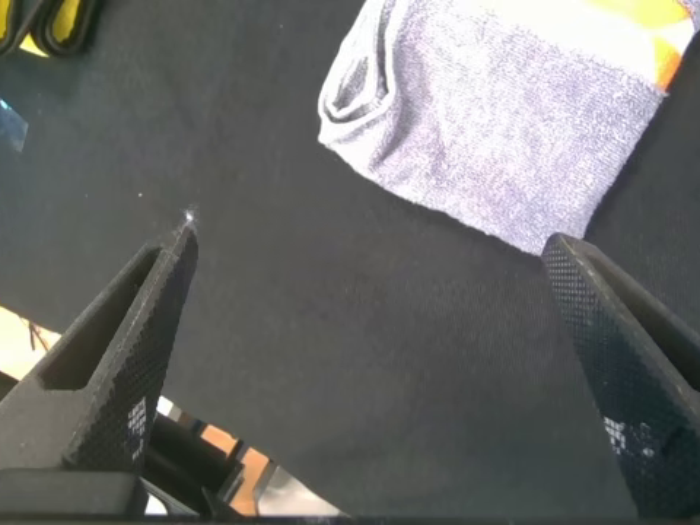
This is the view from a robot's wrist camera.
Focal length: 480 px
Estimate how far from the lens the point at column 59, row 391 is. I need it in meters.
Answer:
0.075 m from the camera.
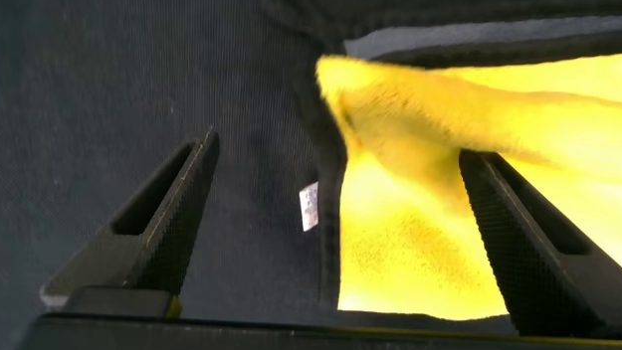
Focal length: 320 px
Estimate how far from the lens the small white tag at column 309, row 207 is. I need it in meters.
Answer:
0.171 m from the camera.
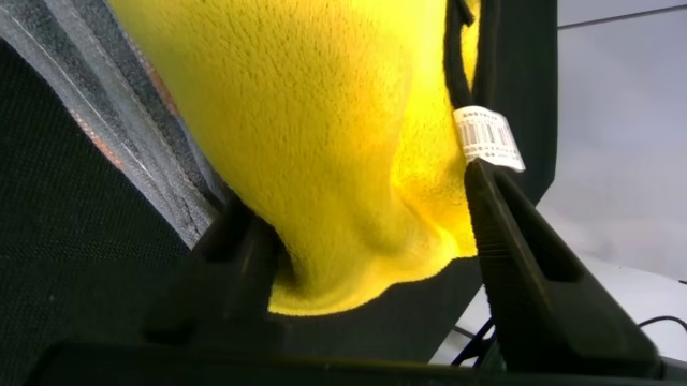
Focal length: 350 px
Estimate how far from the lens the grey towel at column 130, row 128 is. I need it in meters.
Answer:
0.121 m from the camera.
